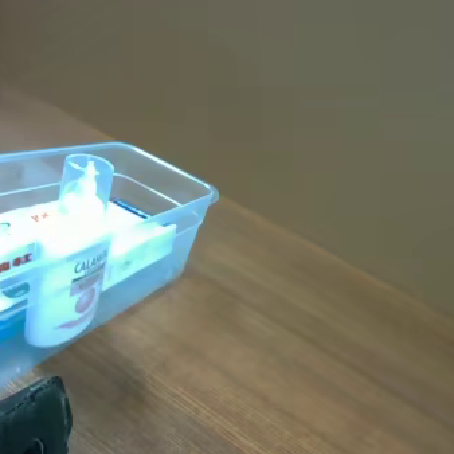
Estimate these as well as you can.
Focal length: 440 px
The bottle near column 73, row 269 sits twenty-three centimetres from the gripper's fingertips.
